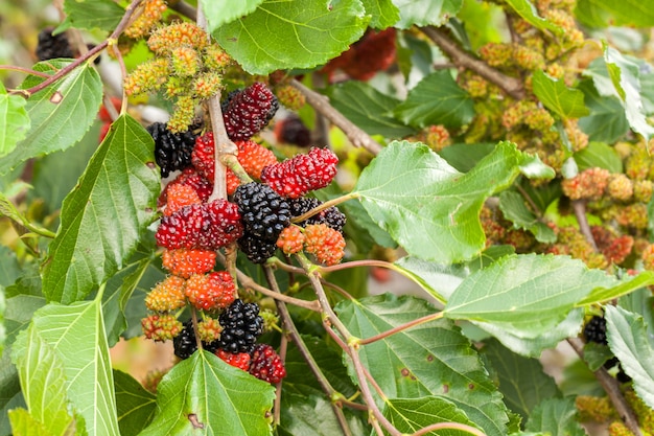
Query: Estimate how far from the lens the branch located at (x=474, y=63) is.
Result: Roughly 17.9in.
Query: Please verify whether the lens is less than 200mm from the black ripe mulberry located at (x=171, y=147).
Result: nope
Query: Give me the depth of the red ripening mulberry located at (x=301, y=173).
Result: It's roughly 12.9in from the lens.
